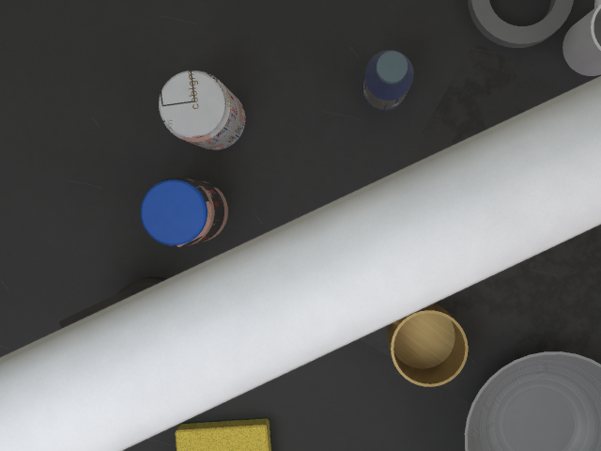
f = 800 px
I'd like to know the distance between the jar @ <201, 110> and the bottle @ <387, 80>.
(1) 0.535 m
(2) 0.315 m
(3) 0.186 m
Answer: (3) 0.186 m
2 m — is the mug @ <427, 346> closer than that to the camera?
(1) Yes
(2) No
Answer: (1) Yes
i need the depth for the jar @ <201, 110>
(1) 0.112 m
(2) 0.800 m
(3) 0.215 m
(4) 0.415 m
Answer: (2) 0.800 m
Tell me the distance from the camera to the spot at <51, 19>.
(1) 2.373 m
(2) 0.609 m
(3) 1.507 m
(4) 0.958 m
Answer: (4) 0.958 m
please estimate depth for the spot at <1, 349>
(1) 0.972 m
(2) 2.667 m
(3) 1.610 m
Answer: (1) 0.972 m
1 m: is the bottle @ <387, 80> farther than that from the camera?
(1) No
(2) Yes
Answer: (1) No
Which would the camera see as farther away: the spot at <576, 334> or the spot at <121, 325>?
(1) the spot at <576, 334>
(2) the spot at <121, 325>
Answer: (1) the spot at <576, 334>
